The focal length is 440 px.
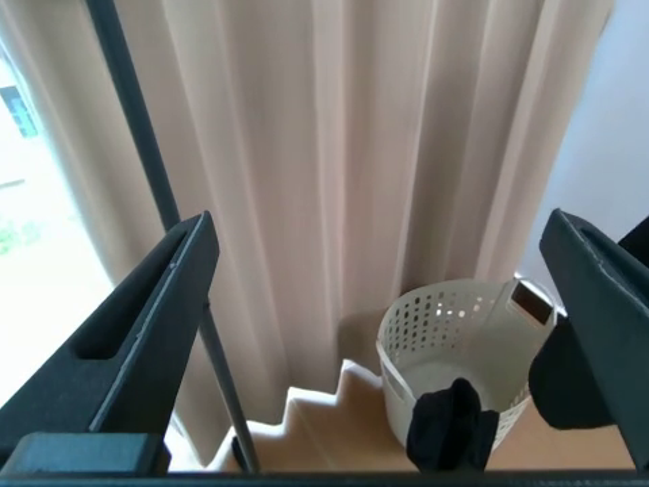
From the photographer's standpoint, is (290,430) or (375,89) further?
(290,430)

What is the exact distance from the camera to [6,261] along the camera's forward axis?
2.831ft

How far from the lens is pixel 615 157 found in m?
1.012

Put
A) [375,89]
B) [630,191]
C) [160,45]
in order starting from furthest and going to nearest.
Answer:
[630,191] > [375,89] > [160,45]

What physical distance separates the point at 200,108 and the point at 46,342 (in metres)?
0.744

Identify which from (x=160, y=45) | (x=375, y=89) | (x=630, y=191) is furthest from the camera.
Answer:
(x=630, y=191)

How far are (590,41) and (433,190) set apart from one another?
0.456 m

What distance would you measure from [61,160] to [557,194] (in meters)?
1.159

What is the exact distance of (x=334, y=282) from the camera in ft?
3.330

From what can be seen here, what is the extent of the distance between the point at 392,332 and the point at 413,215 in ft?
1.135

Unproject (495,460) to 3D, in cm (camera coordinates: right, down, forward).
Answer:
(44.5, 56.5, 111.5)

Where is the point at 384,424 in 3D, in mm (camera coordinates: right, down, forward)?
(168, 500, 1212)

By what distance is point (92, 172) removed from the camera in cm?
62.1

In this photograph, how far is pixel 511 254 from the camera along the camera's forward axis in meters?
1.331

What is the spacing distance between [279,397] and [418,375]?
0.416m

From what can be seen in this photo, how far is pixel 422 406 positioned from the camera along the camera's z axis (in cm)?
87.7

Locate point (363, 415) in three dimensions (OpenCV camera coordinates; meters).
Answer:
(0.110, 0.484, 1.233)

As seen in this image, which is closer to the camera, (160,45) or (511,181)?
(160,45)

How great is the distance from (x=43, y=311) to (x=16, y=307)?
0.053m

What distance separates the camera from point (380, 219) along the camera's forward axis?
37.22 inches

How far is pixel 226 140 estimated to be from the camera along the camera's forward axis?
679 mm

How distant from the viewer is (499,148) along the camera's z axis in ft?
3.221

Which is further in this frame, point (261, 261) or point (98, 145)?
point (261, 261)
